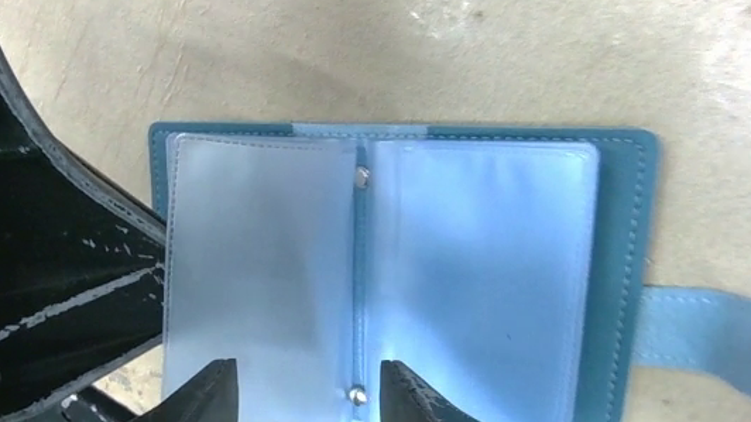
Does aligning the hand with the steel-blue card holder seen at [703, 330] involve moving right? Reply YES or NO.
Answer:
YES
How far in front of the end effector tip, along its axis, is the steel-blue card holder seen at [703, 330] (centimetres)? Digits only.
Answer:
1.3
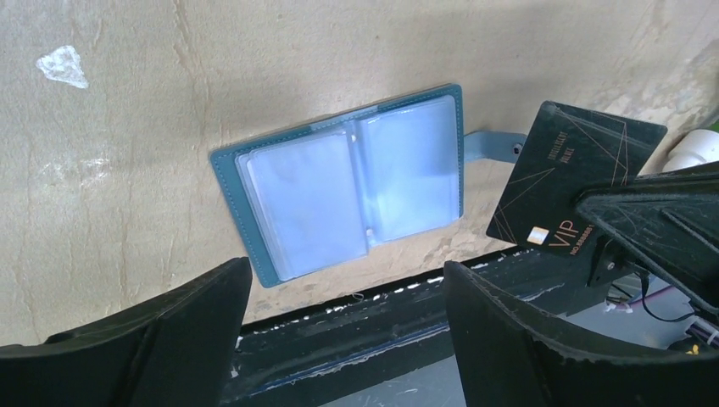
Does aligning the hand with the black credit card seen at [590, 147] involve moving right? Reply YES or NO.
Answer:
YES
How far in front of the end effector tip, along its axis, is the black credit card seen at [590, 147] (centimetres)? Digits only.
Answer:
5.2
